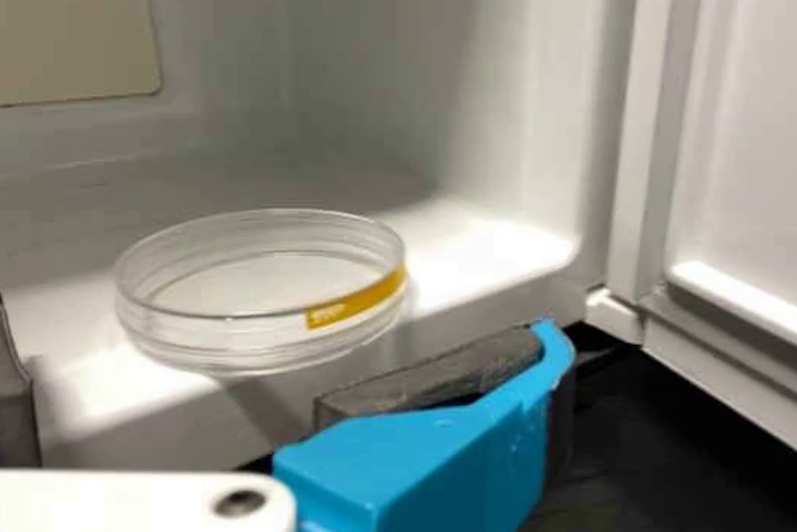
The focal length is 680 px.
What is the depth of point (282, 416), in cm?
21.8
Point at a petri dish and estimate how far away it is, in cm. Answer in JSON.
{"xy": [267, 290], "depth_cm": 24.8}
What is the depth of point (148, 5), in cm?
41.8
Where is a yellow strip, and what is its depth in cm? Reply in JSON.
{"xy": [336, 311], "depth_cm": 20.2}
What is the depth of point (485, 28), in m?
0.306
